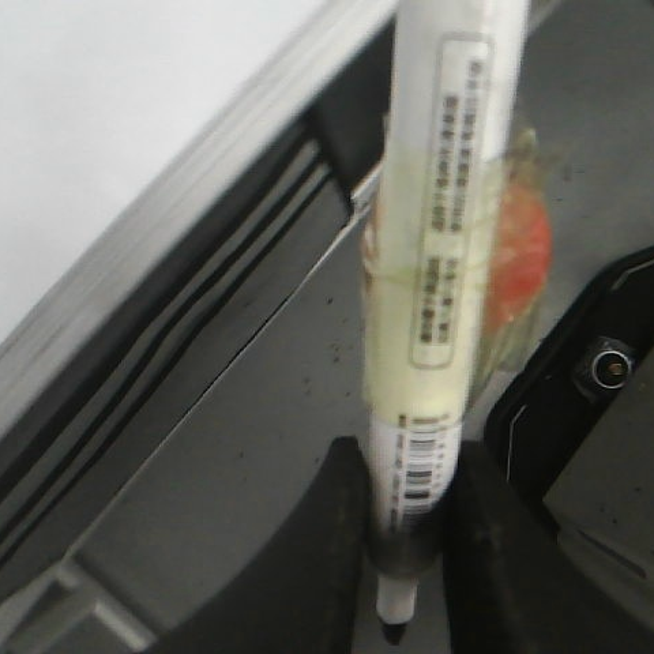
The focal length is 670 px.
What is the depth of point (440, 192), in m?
0.084
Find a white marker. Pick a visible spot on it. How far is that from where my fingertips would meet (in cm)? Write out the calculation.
Where the fingertips would meet: pixel (408, 490), depth ≈ 11.6 cm
White marker: pixel (429, 239), depth ≈ 8.7 cm
Forward = object depth - fingertip depth = 8.7 - 11.6 = -2.9 cm
Right of the fingertips ≈ 0.3 cm
Down from the fingertips ≈ -4.1 cm
Distance = √(forward² + right² + down²) = √((-2.9)² + 0.3² + (-4.1)²) = 5.0 cm
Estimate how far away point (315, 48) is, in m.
0.225
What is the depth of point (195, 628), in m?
0.064
